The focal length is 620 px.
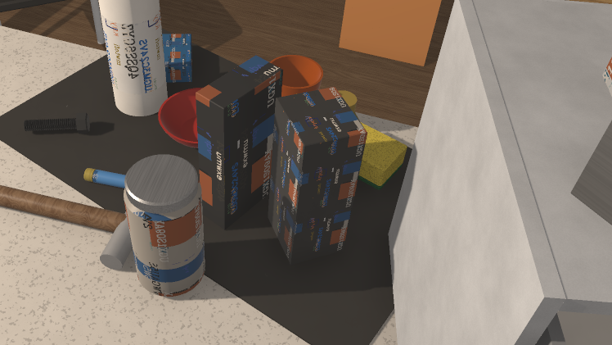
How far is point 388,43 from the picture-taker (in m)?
2.561

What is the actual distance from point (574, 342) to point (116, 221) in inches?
19.24

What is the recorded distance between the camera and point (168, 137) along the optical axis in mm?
854

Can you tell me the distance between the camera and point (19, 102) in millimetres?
883

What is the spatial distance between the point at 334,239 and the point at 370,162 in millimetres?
132

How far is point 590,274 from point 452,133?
0.667ft

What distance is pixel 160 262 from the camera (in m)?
0.622

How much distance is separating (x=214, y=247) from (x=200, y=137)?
0.139m

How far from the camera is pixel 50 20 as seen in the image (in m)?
2.607

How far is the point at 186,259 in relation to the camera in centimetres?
63.1

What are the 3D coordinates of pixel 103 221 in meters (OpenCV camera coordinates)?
(-0.235, 0.057, 0.710)

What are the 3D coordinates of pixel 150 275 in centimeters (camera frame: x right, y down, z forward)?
(-16.4, 10.8, 64.3)

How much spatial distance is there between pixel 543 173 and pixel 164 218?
1.122ft

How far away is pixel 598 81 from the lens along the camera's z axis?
0.461 m

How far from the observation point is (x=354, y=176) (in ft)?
2.129

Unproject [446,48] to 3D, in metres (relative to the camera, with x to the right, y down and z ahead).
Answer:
(0.125, -0.110, 0.559)

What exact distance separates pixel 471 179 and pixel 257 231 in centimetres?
35.2

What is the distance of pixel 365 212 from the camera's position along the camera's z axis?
786 millimetres
